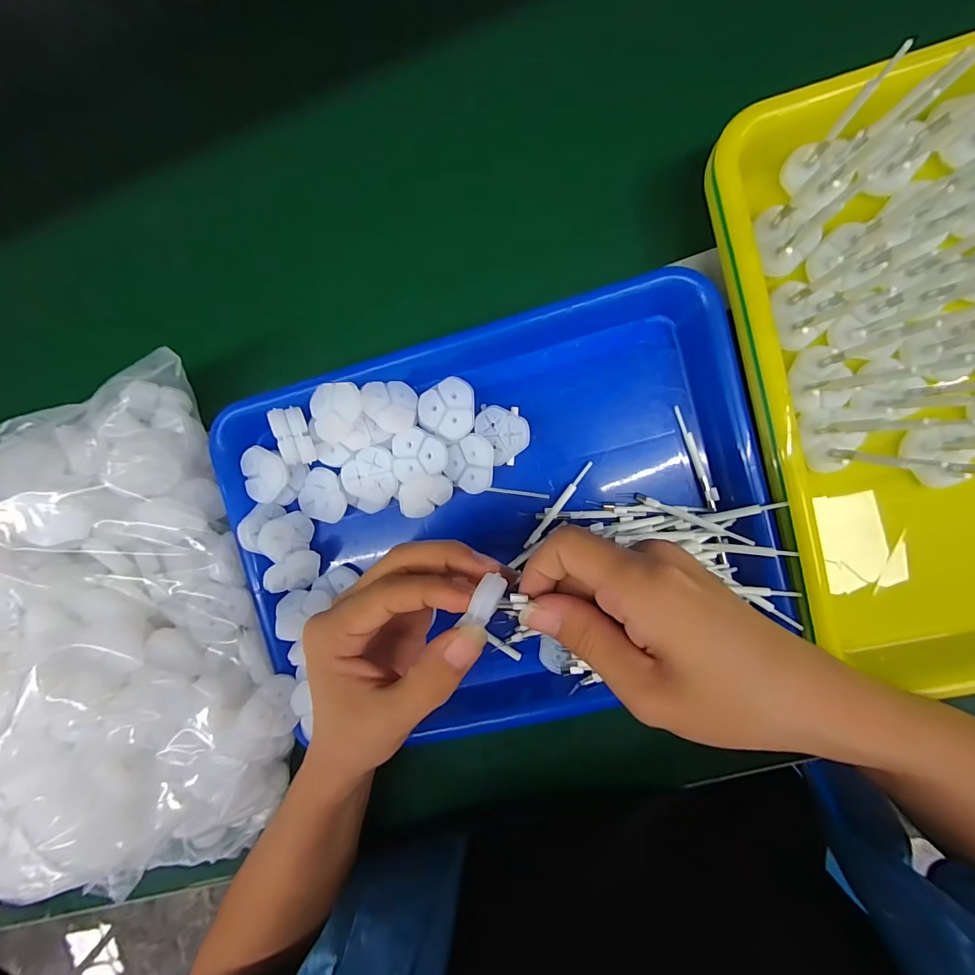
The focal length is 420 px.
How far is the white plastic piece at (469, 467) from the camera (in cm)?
27.5
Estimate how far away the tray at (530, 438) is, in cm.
27.6
